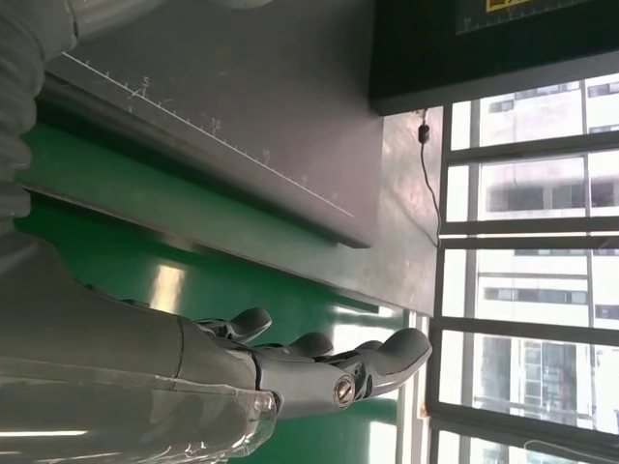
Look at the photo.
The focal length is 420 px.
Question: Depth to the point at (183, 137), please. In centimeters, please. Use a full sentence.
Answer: The point at (183, 137) is at a depth of 23.3 cm.

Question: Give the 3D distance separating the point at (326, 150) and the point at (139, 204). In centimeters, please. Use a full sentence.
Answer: As the crow flies, the point at (326, 150) to the point at (139, 204) is 17.0 cm.

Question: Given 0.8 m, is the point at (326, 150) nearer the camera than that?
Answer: Yes

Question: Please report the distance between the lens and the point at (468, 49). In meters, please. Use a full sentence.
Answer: The range from the camera to the point at (468, 49) is 0.389 m.

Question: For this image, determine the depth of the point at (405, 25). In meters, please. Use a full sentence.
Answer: The z-distance from the camera to the point at (405, 25) is 0.433 m.

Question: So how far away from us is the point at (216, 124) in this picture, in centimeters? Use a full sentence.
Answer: Along the camera's viewing axis, the point at (216, 124) is 25.4 cm out.

